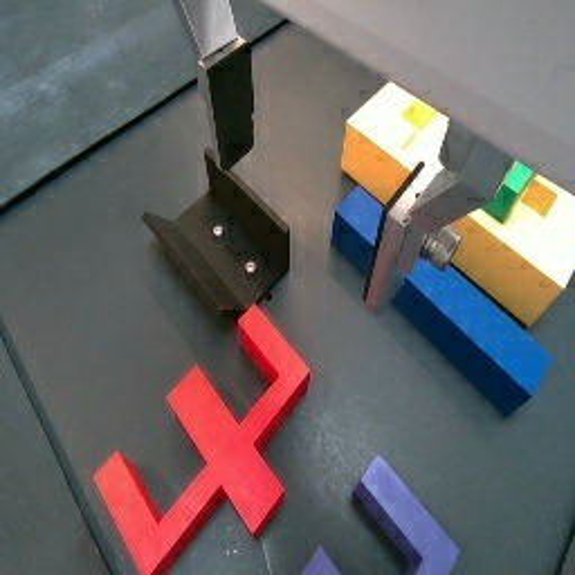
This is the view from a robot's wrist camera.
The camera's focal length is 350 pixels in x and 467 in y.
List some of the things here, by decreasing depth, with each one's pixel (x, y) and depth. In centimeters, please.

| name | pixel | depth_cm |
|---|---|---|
| yellow block | [394, 131] | 36.8 |
| black metal bracket | [230, 245] | 36.4 |
| green block | [519, 176] | 30.1 |
| yellow block | [526, 261] | 29.7 |
| blue rectangular block | [497, 356] | 27.8 |
| red plastic block | [236, 470] | 24.8 |
| purple plastic block | [427, 549] | 22.7 |

